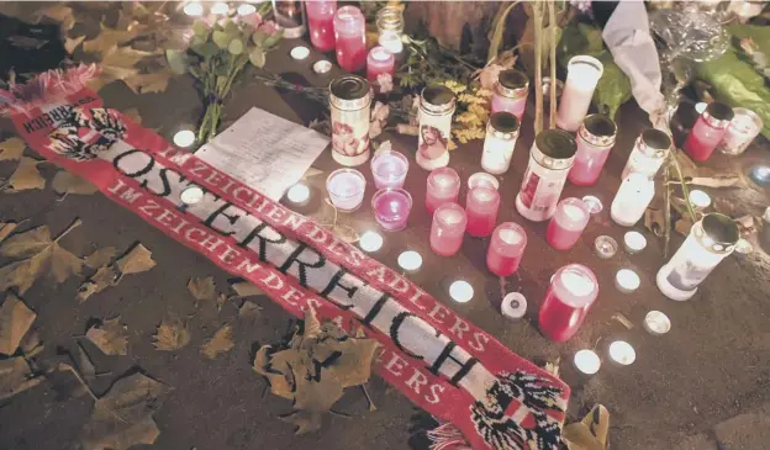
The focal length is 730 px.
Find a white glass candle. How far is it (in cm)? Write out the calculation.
Pixel: (578, 91)
Edge pixels: (567, 130), (589, 57)
Apparent size = √((589 - 567)² + (130 - 57)²) = 76 px
True size ≈ 13.8 cm
Depth = focal length · true size / apparent size = 730 · 13.8 / 76 = 132.6 cm
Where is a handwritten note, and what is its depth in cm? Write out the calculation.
Pixel: (264, 152)
Edge pixels: (195, 152), (322, 151)
Apparent size = √((322 - 195)² + (152 - 151)²) = 127 px
True size ≈ 23.2 cm
Depth = focal length · true size / apparent size = 730 · 23.2 / 127 = 133.4 cm
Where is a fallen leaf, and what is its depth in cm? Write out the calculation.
Pixel: (72, 184)
Edge pixels: (52, 180), (98, 190)
Apparent size = √((98 - 52)² + (190 - 180)²) = 47 px
True size ≈ 8.2 cm
Depth = focal length · true size / apparent size = 730 · 8.2 / 47 = 127.4 cm
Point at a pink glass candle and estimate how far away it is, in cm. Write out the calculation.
Pixel: (568, 302)
Edge pixels: (550, 339), (584, 266)
Apparent size = √((584 - 550)² + (339 - 266)²) = 81 px
True size ≈ 11.6 cm
Depth = focal length · true size / apparent size = 730 · 11.6 / 81 = 104.5 cm
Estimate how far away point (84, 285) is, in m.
1.17
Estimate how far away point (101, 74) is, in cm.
146.3
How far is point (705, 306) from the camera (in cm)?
116.0
